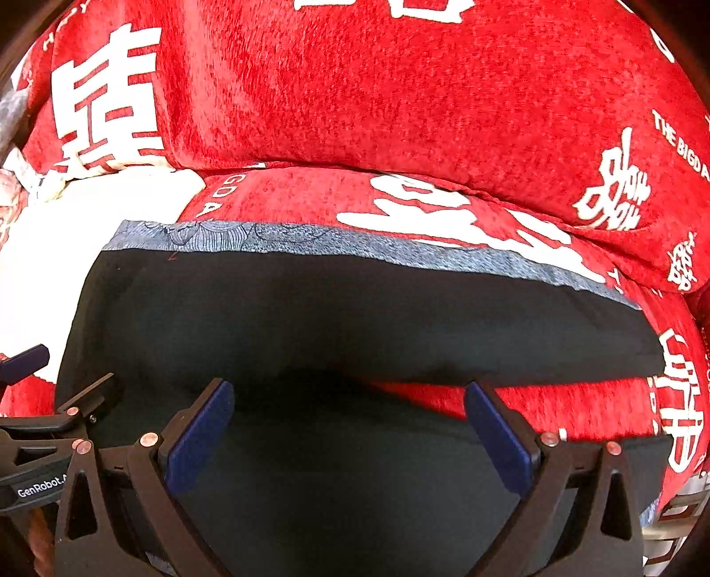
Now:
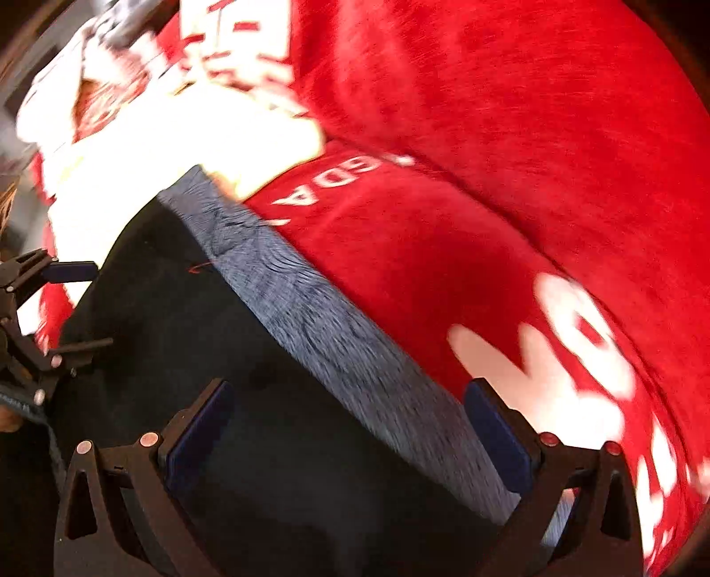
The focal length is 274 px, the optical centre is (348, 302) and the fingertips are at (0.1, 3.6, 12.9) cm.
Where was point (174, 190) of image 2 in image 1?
[116, 239]
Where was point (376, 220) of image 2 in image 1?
[264, 194]
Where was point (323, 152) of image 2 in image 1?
[206, 184]
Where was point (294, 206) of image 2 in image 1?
[211, 211]
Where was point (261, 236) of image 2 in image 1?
[205, 225]
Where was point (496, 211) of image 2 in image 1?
[328, 165]
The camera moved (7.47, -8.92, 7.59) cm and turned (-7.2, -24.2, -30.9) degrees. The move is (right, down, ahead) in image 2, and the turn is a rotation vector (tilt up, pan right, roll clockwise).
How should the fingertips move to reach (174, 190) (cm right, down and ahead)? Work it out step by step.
In image 1: (116, 239)
Lens distortion: too large to triangulate
Estimated depth: about 19.0 cm
Right of the camera: about -15.2 cm
Down from the camera: about -9.8 cm
From the fingertips = (right, down, depth) - fingertips = (-15.2, -9.8, 19.0) - (0.1, 3.6, 12.9) = (-15.3, -13.4, 6.1) cm
Between the fingers? no
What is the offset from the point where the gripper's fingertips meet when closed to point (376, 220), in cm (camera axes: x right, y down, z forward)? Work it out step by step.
In image 1: (264, 194)
Lens distortion: small
With the camera's turn undone = (264, 194) rotated by (7.2, 24.2, 30.9) degrees = (457, 153)
Parallax in x = 457 - 376 = 81 px
Pixels from centre = 457 - 348 = 109 px
Depth = (focal length * move right - pixels from centre * move ahead) / parallax = (274 * 7.47 - 109 * 7.59) / 81 = (2046.78 - 827.31) / 81 = 1219.47 / 81 = 15.1 cm
Right of the camera: about 1.6 cm
Down from the camera: about -4.7 cm
From the fingertips = (right, down, depth) - fingertips = (1.6, -4.7, 15.1) - (0.1, 3.6, 12.9) = (1.5, -8.3, 2.2) cm
Between the fingers? no
